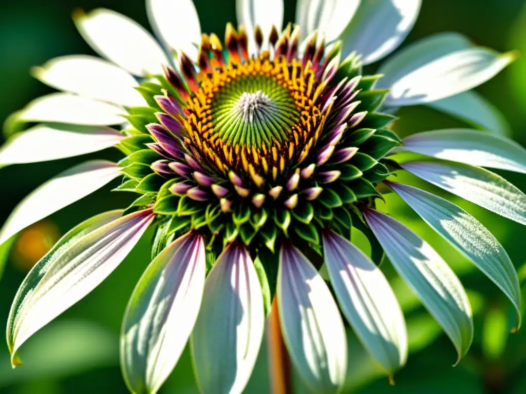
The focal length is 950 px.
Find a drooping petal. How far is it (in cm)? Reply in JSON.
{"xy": [73, 274], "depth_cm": 12.1}
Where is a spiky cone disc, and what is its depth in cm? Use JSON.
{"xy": [259, 144], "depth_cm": 12.8}
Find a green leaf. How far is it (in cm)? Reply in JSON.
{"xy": [264, 286], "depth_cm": 11.9}
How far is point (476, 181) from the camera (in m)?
0.128
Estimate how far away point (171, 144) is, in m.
0.130
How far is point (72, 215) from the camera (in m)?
0.191
